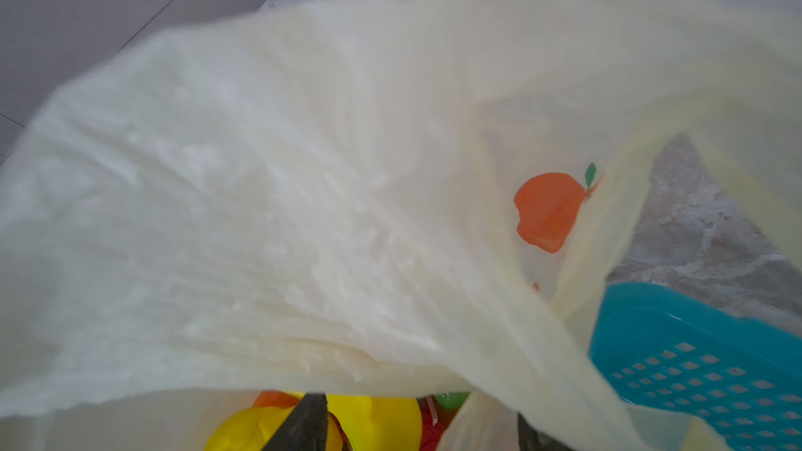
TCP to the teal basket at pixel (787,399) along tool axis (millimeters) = 27
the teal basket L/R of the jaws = right
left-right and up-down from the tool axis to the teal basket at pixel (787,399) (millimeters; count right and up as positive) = 161, -39
